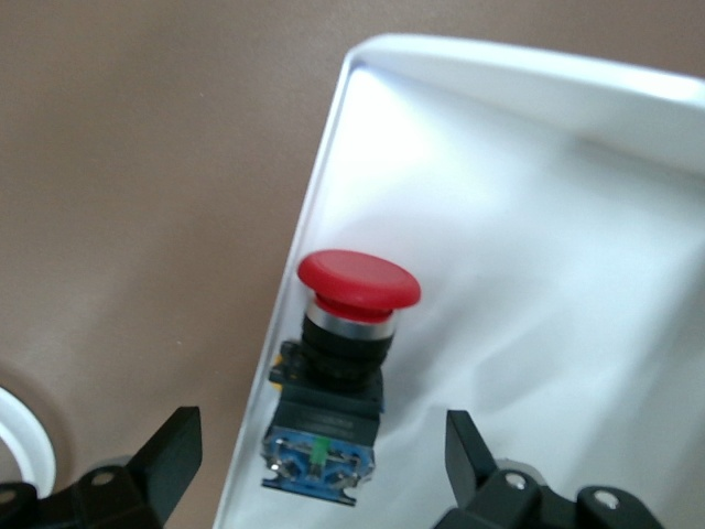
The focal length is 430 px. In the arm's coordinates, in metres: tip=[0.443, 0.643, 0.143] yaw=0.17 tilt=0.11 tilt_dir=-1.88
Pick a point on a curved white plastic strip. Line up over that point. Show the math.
Curved white plastic strip: pixel (23, 432)
Where the gripper would land: (327, 421)
Error right in the picture: about -0.254 m
Error up in the picture: about -0.099 m
Picture right, in the arm's axes = (cos(yaw), sin(yaw)) = (cos(0.17), sin(0.17)) = (0.986, 0.169)
Picture up, in the arm's axes = (-sin(yaw), cos(yaw)) = (-0.169, 0.986)
Move = error right * picture right + error up * picture up = -0.254 * (0.986, 0.169) + (-0.099) * (-0.169, 0.986) = (-0.234, -0.141) m
Target = tip + move = (0.443, 0.643) + (-0.234, -0.141) = (0.209, 0.502) m
Distance to move = sqrt((-0.234)^2 + (-0.141)^2) = 0.273 m
Lined up already (within 0.02 m)? 0.273 >= 0.02, so no
